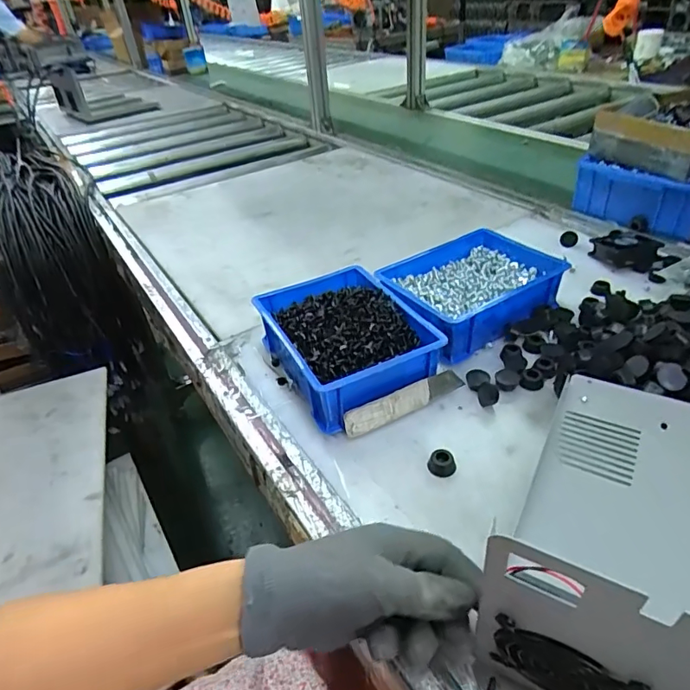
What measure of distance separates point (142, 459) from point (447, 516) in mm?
1473

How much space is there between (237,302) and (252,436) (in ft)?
0.886

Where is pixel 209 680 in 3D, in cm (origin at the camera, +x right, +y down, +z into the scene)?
(-12.8, 31.7, 46.6)

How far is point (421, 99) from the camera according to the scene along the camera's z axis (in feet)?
4.778

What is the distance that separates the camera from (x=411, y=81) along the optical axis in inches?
57.82

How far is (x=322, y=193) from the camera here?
98.4 cm

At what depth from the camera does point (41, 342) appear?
41.26 inches

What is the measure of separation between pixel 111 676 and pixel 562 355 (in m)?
0.475

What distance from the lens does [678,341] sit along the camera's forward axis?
1.522ft

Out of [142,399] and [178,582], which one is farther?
[142,399]

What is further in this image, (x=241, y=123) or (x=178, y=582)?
(x=241, y=123)

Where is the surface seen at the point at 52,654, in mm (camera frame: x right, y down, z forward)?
(-165, 174, 278)

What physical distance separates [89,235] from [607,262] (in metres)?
0.953

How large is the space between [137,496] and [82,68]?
1.882 m

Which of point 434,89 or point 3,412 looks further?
point 434,89

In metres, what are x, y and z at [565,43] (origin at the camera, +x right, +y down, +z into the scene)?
(0.855, -1.171, 1.919)

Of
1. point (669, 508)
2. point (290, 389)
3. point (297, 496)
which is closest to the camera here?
point (669, 508)

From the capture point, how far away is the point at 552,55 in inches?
76.06

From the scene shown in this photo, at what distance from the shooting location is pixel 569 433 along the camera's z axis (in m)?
0.417

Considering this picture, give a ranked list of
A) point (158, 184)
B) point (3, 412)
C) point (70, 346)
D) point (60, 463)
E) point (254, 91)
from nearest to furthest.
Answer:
point (60, 463), point (3, 412), point (70, 346), point (158, 184), point (254, 91)

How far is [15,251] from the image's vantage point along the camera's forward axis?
982mm

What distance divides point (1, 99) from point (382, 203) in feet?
5.695

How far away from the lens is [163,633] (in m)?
0.288
